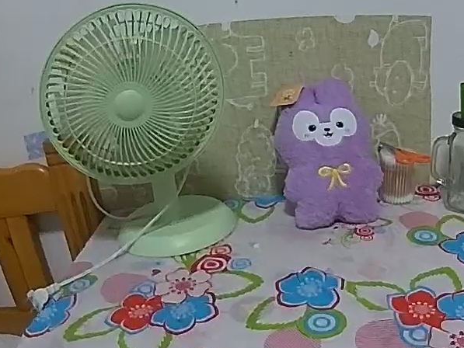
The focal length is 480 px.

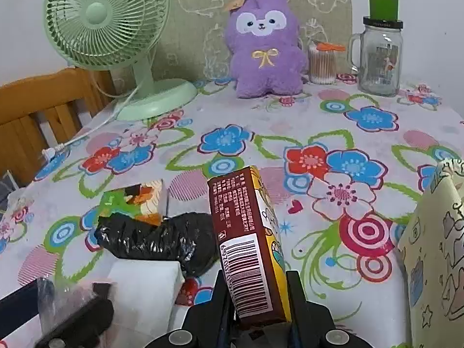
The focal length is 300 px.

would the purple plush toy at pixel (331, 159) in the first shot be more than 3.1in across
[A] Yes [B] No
A
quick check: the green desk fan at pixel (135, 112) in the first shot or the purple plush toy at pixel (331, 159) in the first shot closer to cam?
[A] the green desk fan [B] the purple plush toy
A
